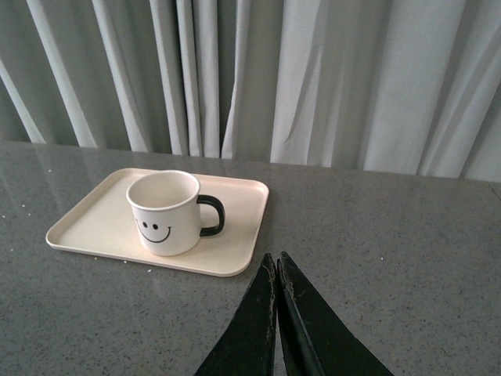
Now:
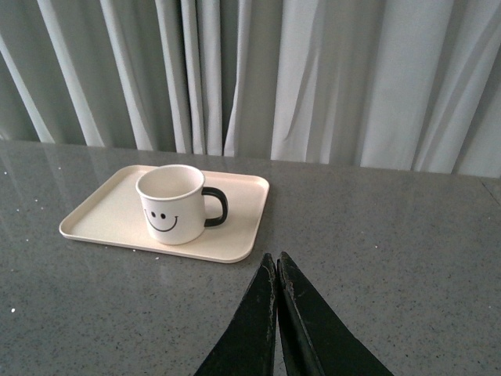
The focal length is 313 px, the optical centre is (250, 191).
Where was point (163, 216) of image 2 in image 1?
[155, 227]
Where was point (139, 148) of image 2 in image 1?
[134, 149]
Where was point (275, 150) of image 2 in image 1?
[275, 152]
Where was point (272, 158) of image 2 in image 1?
[272, 161]
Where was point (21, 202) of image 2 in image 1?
[7, 208]
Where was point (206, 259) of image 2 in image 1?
[201, 272]
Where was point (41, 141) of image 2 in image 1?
[32, 141]
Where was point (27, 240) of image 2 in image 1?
[12, 249]
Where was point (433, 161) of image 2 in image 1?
[440, 165]
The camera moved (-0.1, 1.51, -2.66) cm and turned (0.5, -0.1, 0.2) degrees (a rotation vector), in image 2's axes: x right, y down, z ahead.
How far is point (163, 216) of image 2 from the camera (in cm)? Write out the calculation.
Match in image 1: (155, 227)
Lens distortion: small
Without the rotation = (155, 227) rotated by (-0.5, 0.1, -0.2) degrees = (156, 230)
Shift in y = 230 - 216 = 14 px
Pixels from centre = 230 - 191 = 39 px
Depth = (focal length * move down - pixels from centre * move ahead) / shift = (313 * 1.51 - 39 * (-2.66)) / 14 = (472.63 - (-103.74)) / 14 = 576.37 / 14 = 41.2 cm
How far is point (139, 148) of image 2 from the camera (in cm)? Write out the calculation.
Match in image 1: (134, 149)
Lens distortion: small
Without the rotation = (134, 149) rotated by (-0.5, 0.1, -0.2) degrees = (135, 152)
Shift in x = 135 - 139 = -4 px, too small to triangulate
Depth by eye ~ 73.9 cm
